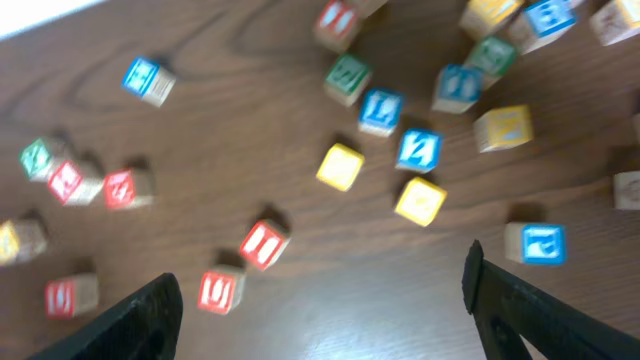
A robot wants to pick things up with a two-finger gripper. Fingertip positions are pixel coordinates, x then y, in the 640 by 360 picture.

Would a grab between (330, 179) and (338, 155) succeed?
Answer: No

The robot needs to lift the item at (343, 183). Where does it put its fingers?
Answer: [[317, 157], [366, 182]]

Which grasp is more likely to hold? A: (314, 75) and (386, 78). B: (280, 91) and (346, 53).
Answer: A

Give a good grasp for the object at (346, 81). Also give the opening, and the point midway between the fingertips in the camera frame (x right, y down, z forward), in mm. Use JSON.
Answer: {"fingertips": [[328, 110], [362, 55]], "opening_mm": 62, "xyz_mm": [27, -91, 310]}

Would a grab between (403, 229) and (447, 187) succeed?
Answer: Yes

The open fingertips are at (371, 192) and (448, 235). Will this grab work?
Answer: Yes

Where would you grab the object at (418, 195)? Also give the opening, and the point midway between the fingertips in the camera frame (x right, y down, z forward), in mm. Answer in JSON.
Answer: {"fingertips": [[389, 187], [442, 215]], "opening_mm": 52, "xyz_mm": [89, 20, 292]}

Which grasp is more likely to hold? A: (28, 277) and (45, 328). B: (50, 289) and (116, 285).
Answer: B

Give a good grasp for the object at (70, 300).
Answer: [[73, 267], [94, 317]]

